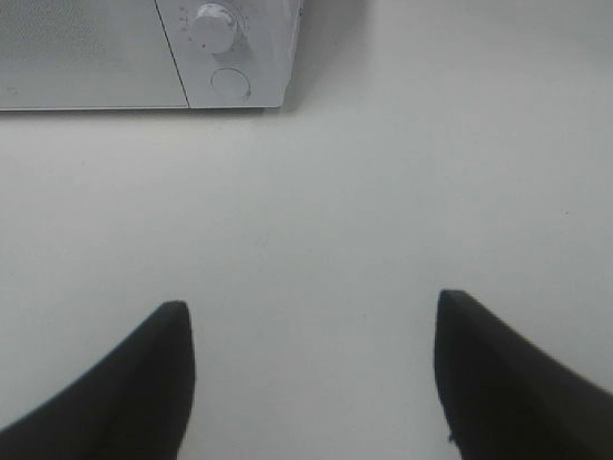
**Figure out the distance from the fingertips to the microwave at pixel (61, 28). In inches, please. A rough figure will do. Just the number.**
17

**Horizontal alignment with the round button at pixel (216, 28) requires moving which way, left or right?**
left

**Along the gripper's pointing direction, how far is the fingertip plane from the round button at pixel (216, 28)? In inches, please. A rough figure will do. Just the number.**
14

